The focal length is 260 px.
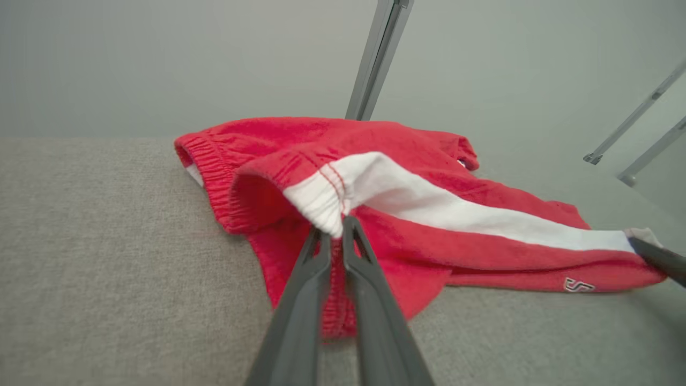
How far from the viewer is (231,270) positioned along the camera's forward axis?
14.1cm

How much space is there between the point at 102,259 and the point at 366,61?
507 millimetres

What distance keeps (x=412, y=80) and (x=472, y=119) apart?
0.239 metres

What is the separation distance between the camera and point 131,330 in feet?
0.359

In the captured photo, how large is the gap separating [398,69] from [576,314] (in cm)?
51.0

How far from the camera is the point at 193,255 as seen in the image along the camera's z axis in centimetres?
14.1

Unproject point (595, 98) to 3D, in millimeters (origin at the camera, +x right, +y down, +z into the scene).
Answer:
(759, -320, 758)

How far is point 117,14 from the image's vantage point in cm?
33.7

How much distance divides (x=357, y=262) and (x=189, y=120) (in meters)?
0.515

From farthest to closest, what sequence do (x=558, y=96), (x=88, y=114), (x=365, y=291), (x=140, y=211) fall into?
1. (x=558, y=96)
2. (x=88, y=114)
3. (x=140, y=211)
4. (x=365, y=291)

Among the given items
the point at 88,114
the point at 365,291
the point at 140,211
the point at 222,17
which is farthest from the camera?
the point at 88,114

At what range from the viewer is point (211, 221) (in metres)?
0.161

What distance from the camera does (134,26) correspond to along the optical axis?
0.353 meters

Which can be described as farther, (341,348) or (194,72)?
(194,72)

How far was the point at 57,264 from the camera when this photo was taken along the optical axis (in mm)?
121

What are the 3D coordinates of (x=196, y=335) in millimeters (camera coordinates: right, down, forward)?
(-65, 58, 114)

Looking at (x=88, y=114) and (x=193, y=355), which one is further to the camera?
(x=88, y=114)

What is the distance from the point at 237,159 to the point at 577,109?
1021mm

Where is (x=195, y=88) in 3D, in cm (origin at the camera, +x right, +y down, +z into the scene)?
(-25.0, -19.6, 43.8)

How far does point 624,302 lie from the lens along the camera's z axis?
20.1 centimetres

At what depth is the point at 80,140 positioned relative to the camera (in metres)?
0.194

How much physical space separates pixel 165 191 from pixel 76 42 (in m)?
0.376

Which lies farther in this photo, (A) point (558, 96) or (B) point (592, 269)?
(A) point (558, 96)
